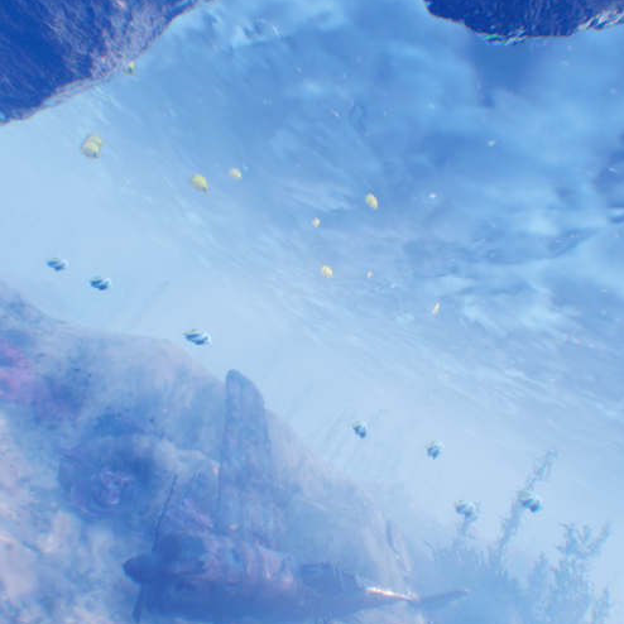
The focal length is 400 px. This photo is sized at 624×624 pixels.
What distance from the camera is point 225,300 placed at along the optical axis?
68049mm

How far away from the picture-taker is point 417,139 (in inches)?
492

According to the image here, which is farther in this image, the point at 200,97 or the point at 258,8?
the point at 200,97

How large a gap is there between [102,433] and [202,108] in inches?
560

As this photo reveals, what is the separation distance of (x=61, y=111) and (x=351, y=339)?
99.1ft

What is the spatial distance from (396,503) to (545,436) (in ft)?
44.6

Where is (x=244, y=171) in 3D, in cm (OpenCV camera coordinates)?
(-353, -739, 2147)

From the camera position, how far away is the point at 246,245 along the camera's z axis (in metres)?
33.1

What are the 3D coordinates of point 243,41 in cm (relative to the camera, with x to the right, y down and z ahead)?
(-221, -873, 1325)

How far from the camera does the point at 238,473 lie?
1146cm

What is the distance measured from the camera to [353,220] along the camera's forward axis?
19.3m

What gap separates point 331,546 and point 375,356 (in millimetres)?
30258

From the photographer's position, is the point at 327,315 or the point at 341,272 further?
the point at 327,315

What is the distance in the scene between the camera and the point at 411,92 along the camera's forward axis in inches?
440

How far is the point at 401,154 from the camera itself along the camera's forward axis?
532 inches

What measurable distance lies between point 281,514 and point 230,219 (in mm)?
22410

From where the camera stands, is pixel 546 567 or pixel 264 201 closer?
pixel 264 201

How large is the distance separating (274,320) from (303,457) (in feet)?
135

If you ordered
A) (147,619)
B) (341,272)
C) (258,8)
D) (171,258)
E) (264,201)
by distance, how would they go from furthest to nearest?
(171,258) → (341,272) → (264,201) → (258,8) → (147,619)

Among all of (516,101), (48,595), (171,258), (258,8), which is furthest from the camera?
(171,258)

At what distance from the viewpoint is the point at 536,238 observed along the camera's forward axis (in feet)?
43.1

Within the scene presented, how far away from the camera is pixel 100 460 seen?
10627 mm

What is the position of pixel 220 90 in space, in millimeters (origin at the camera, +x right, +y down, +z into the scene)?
(-3635, -8836, 16380)
